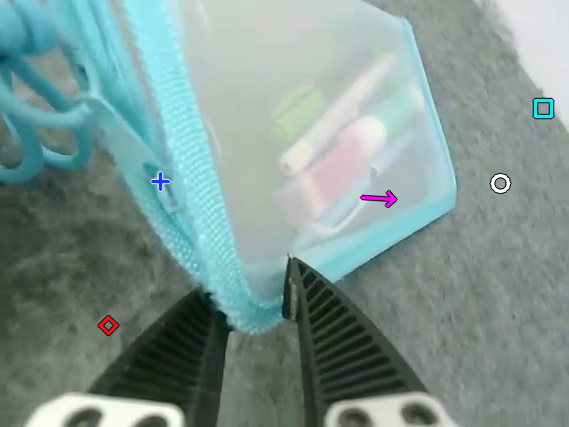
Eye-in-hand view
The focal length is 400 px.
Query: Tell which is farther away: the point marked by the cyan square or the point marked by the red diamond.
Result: The point marked by the cyan square is farther.
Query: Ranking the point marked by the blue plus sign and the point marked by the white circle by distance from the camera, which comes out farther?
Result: The point marked by the white circle, I'd say.
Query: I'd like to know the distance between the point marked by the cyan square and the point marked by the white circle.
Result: It's about 9.3 centimeters.
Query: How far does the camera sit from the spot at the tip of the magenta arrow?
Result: The spot at the tip of the magenta arrow sits about 21.8 centimeters away.
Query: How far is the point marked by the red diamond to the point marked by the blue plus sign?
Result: Roughly 8.1 centimeters.
